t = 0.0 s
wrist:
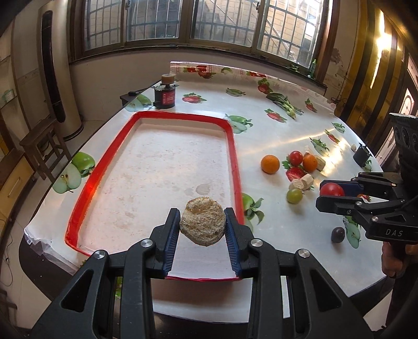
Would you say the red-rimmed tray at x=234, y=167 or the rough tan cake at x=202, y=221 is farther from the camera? the red-rimmed tray
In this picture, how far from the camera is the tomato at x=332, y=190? 5.2 inches
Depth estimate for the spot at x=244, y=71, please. 21.1 inches
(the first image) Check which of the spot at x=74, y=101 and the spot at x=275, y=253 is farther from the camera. the spot at x=74, y=101
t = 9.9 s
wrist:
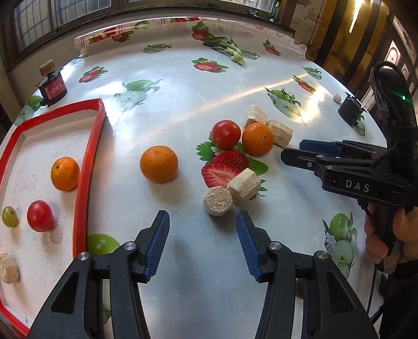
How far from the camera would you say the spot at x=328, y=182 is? 3.9 inches
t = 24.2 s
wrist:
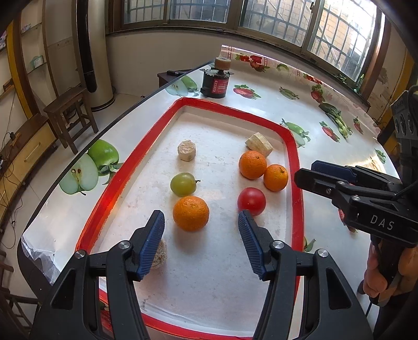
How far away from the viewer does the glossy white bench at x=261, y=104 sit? 13.8 inches
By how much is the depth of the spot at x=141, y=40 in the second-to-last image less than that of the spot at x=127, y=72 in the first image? 35.0 inches
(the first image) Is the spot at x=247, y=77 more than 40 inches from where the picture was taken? nope
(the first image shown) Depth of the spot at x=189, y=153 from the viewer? 11.3 inches
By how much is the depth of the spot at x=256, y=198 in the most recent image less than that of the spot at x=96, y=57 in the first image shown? 37.5 inches
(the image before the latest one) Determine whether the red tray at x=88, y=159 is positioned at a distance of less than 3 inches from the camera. nope
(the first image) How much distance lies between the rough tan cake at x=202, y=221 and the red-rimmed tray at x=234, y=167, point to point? 6.1 inches
